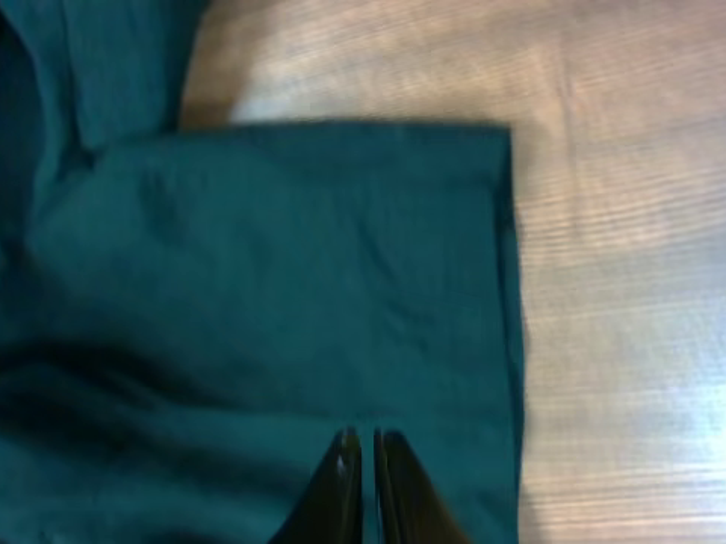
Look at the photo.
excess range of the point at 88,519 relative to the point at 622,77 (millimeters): 112
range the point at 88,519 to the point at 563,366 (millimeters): 310
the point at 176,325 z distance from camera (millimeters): 288
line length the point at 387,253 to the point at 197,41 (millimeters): 144
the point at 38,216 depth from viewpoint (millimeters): 283
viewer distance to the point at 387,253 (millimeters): 248
